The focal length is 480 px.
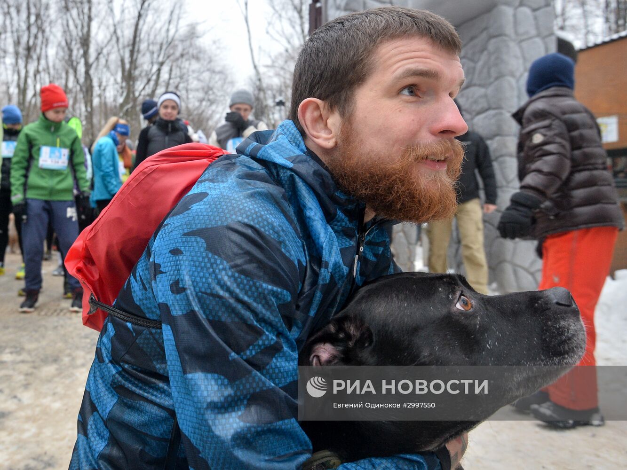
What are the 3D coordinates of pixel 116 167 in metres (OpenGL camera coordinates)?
(-2.57, 0.88, -6.20)

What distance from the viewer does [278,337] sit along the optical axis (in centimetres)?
111

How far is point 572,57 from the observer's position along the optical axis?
6.04m

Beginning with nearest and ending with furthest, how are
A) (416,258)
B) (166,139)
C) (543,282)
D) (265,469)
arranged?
(265,469)
(543,282)
(166,139)
(416,258)

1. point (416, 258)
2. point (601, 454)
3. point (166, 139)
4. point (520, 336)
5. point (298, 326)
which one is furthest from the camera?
point (416, 258)

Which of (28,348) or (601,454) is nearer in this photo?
(601,454)

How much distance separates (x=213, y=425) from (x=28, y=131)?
17.6ft

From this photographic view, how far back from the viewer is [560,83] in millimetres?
3234

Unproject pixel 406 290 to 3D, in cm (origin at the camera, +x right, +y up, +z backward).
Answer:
(29, -17, -146)

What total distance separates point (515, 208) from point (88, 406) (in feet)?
8.63

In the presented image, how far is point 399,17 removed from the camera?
4.87 feet

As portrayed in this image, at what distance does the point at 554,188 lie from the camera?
9.78ft

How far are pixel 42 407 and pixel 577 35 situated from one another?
24162 mm

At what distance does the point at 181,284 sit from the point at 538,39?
254 inches

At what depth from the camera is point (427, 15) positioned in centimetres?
152

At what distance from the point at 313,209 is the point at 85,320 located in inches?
32.6

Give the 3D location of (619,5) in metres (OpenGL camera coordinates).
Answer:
(11.34, 8.51, -17.61)

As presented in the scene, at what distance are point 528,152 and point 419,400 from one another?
2.37m

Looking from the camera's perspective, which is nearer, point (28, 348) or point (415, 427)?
point (415, 427)

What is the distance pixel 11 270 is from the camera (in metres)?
7.53

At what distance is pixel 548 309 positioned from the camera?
5.01ft

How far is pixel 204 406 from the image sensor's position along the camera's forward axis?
98 cm

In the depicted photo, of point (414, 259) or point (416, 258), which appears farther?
point (416, 258)
